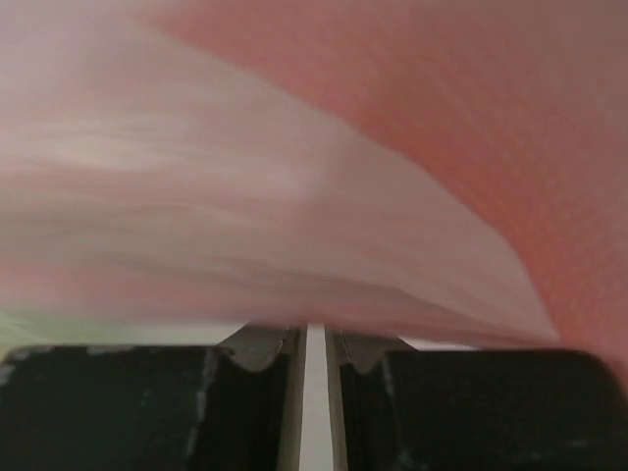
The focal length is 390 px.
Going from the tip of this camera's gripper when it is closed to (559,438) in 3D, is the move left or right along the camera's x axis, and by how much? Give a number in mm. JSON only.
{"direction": "right", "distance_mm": 20}

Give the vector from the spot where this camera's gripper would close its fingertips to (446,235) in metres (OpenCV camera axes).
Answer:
(0.063, -0.018, 0.036)

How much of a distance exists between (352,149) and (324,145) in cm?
1.4

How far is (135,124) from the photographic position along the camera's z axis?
188 mm

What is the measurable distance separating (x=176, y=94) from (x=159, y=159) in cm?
3.2

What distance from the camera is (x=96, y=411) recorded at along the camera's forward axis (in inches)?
1.24

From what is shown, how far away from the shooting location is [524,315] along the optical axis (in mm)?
191

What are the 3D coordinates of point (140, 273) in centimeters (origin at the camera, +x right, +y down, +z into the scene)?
(-8.9, 1.7, 19.1)

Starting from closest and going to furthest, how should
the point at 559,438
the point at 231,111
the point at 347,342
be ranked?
the point at 559,438
the point at 347,342
the point at 231,111

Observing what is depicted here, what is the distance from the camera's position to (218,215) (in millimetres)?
189

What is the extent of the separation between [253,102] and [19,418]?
0.554 feet

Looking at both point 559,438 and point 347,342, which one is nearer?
point 559,438

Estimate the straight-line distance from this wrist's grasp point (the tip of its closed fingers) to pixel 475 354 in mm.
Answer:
116

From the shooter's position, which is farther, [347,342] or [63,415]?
[347,342]

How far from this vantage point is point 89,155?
0.19 metres

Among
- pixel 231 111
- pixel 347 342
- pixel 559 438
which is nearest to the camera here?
pixel 559 438

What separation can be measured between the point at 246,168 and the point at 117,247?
7.6 centimetres

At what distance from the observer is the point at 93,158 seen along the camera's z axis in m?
0.19

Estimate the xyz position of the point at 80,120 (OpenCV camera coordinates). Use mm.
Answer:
(-117, -58, 188)

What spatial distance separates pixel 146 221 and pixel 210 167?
0.138 ft

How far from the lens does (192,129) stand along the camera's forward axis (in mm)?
186

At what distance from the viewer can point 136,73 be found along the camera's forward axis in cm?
18.1

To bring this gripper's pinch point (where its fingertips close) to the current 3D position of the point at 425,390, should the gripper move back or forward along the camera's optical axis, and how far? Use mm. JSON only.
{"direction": "back", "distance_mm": 117}

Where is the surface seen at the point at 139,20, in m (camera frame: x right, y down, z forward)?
(-0.083, -0.101, 0.175)

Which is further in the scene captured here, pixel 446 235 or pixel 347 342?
pixel 446 235

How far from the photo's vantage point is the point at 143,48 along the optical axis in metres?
0.18

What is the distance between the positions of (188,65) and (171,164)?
48 mm
